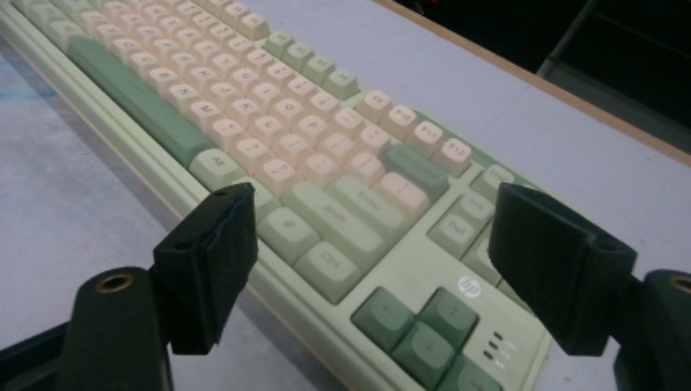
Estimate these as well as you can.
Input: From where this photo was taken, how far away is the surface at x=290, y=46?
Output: It's roughly 9.3 inches from the lens.
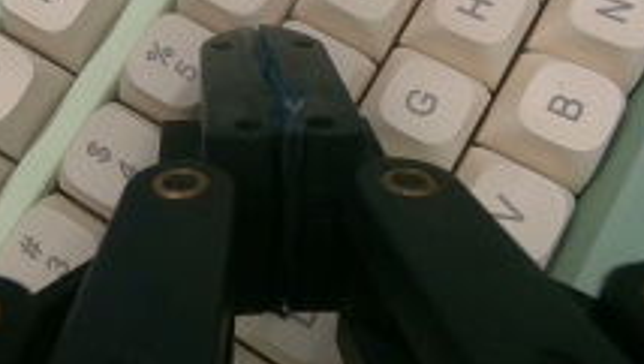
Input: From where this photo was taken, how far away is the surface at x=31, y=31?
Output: It's roughly 4.1 inches from the lens.
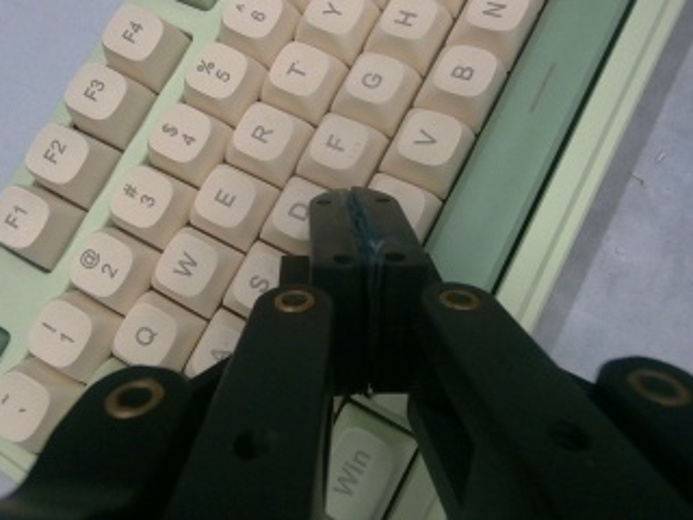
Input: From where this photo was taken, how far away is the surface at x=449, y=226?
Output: It's roughly 4.2 inches from the lens.
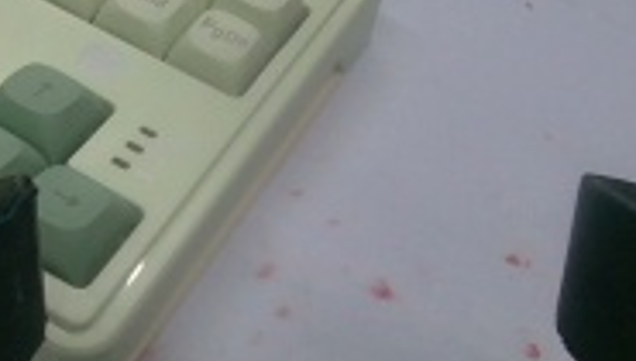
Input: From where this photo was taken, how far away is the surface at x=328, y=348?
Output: It's roughly 6.2 inches from the lens.
